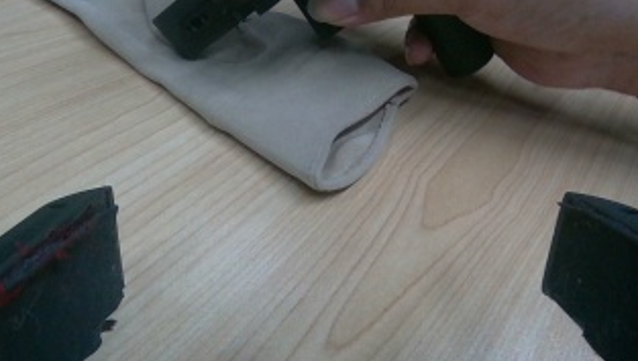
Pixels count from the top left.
The point at (461,308) has a depth from the camera of 139 millimetres.
The point at (280,37) has a depth from the camera of 226 millimetres.
The point at (121,219) has a depth from the camera of 147 millimetres.
